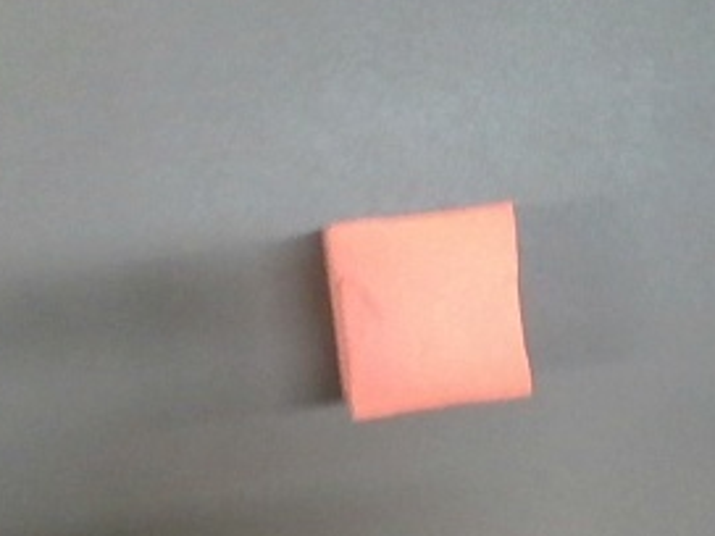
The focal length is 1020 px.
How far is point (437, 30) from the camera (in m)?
0.365
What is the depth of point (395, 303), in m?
0.330
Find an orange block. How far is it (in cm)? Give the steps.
Location: (424, 287)
Opposite edges: (417, 217), (441, 405)
Span in pixels = sqrt((441 - 417)^2 + (405 - 217)^2) = 190 px
Real span: about 6.1 cm
Distance from the camera = focal length * real span / span in pixels = 1020 * 6.1 / 190 = 32.7 cm
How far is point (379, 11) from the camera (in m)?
0.363
